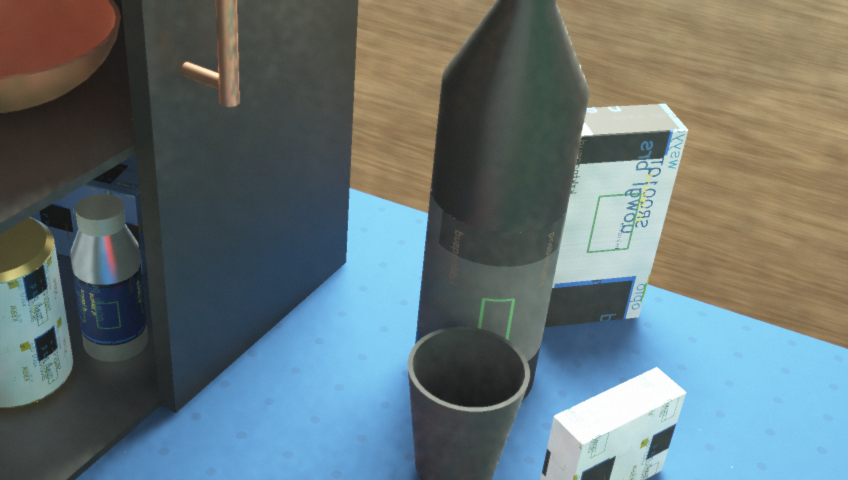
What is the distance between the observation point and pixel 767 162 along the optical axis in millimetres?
1049

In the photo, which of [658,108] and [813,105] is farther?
[813,105]

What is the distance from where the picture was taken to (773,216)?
1077 mm

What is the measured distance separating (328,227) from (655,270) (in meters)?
0.505

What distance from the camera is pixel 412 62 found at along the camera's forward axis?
1.162 metres

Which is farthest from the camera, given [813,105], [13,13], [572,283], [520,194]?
[813,105]

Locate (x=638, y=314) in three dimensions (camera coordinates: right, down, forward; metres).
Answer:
(0.168, 0.058, 0.818)

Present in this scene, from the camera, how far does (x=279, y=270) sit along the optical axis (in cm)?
75.0

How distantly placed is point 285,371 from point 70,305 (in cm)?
17.0

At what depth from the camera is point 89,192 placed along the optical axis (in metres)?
0.771

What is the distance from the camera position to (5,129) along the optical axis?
1.918 feet

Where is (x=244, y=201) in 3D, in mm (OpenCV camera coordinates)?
(-116, -25, 676)

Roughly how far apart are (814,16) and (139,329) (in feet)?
2.158

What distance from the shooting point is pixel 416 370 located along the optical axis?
0.647 meters

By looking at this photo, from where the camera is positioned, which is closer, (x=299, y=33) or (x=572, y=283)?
(x=299, y=33)

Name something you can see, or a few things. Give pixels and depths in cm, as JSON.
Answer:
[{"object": "box", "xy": [616, 432], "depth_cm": 62.5}, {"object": "cup", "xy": [463, 381], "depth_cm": 67.8}]

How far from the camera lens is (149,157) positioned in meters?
0.581

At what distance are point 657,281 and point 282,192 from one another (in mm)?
592
